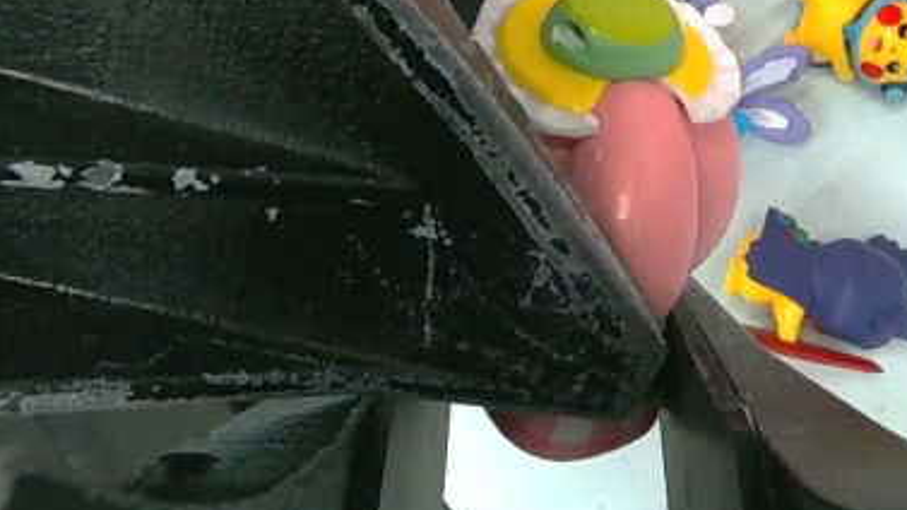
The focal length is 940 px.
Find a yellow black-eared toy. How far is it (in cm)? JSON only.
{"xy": [876, 30], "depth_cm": 32.5}
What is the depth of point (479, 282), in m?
0.09
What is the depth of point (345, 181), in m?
0.08
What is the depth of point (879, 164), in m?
0.34
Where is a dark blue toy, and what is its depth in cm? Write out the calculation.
Pixel: (850, 287)
Edge pixels: (843, 340), (867, 242)
Span in the image = sqrt((867 - 843)**2 + (340 - 242)**2) = 101 px
True span ~ 3.3 cm
Distance = focal length * true span / span in the image = 940 * 3.3 / 101 = 30.7 cm
